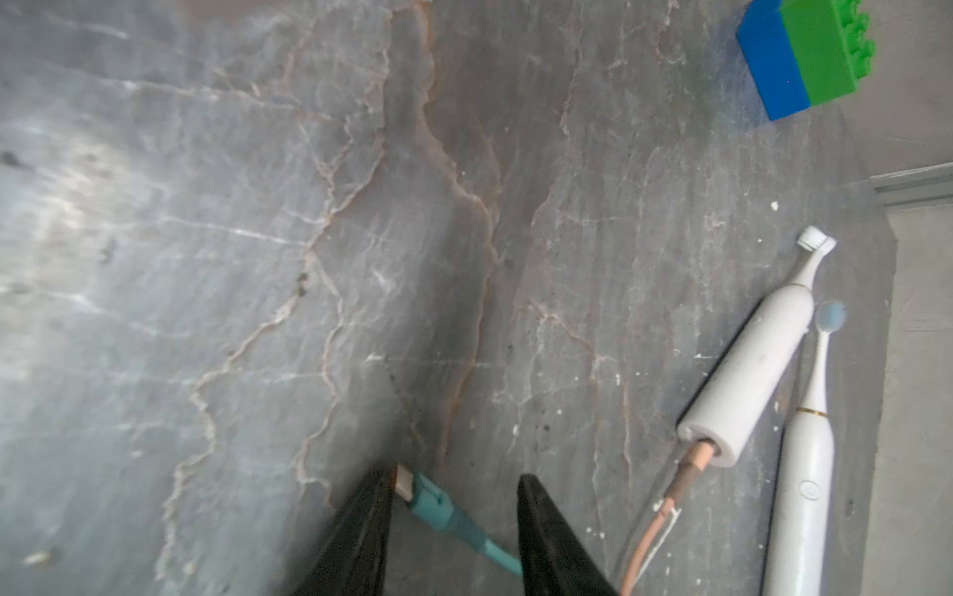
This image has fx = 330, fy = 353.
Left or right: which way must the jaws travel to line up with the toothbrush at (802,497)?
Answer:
Right for the toothbrush at (802,497).
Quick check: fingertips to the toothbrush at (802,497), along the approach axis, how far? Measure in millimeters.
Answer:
Estimated 77 mm.
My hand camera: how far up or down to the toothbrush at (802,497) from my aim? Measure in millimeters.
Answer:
Should be 113 mm down.
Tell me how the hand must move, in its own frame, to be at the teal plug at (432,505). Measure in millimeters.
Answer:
8 mm to the left, 6 mm down and 1 mm back, relative to the hand.
